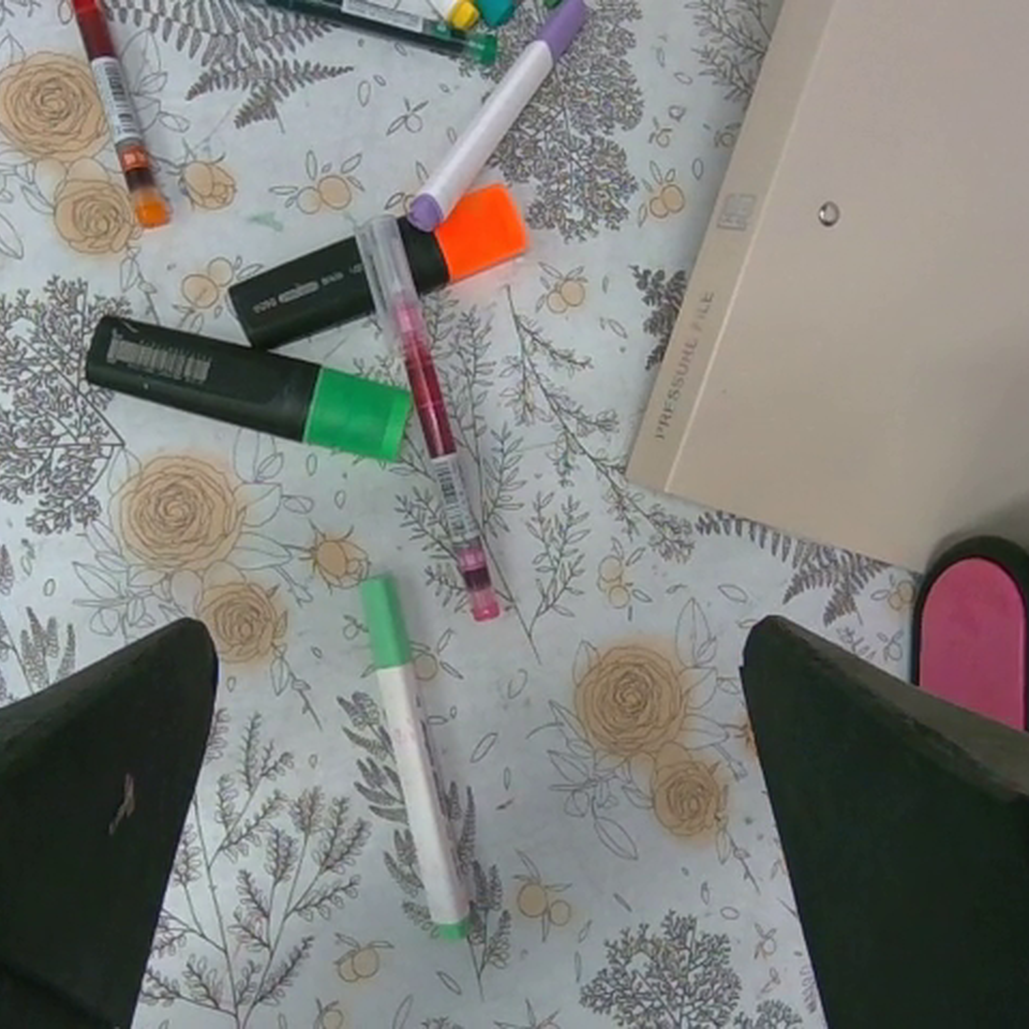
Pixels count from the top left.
Checking: how far is the tan binder from my camera right now? No need to be exact. Don't use digits. Answer: thirty-four centimetres
Give the depth of the green cap at 356,423 relative to the camera. No need to be exact. Don't use digits. Answer: thirty-one centimetres
Width of the green cap at 356,423 please. No need to be exact. Don't use digits. Answer: three centimetres
What's the distance from my viewpoint to the green highlighter at 444,895? No need to be exact. Don't use digits. Answer: thirty centimetres
